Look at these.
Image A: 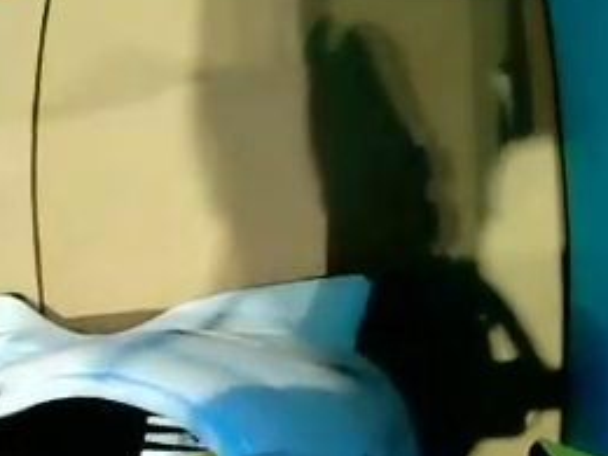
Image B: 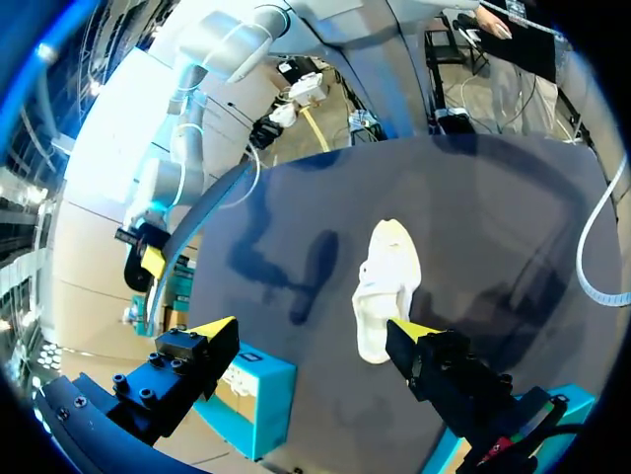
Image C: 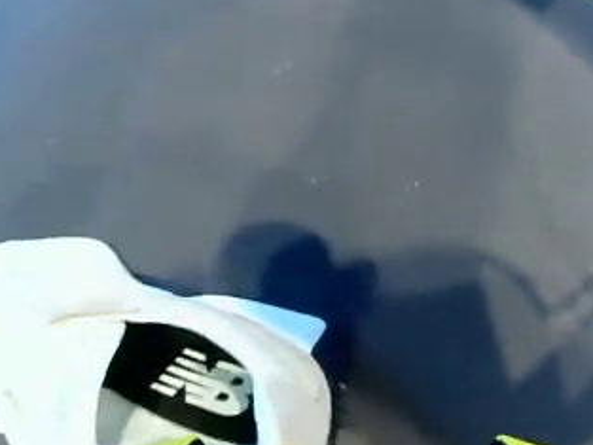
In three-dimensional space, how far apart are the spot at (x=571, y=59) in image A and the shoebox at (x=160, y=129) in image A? 15.0 cm.
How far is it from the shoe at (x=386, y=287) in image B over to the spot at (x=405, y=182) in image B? 30.6 cm.
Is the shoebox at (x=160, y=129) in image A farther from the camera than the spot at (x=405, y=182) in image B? No.
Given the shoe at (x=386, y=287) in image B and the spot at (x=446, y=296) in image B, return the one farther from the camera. The spot at (x=446, y=296) in image B.
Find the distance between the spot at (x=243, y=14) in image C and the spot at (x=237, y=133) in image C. 10.3 cm.
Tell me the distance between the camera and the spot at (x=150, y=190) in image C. 25.3 cm.
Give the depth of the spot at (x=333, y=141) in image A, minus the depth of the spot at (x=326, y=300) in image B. -32.3 cm.
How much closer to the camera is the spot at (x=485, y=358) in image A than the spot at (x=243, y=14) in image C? 11.4 cm.
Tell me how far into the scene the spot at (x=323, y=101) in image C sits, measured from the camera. 25.8 cm.
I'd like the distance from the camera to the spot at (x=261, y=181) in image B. 77.6 cm.
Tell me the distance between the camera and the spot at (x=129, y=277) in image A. 18.4 cm.
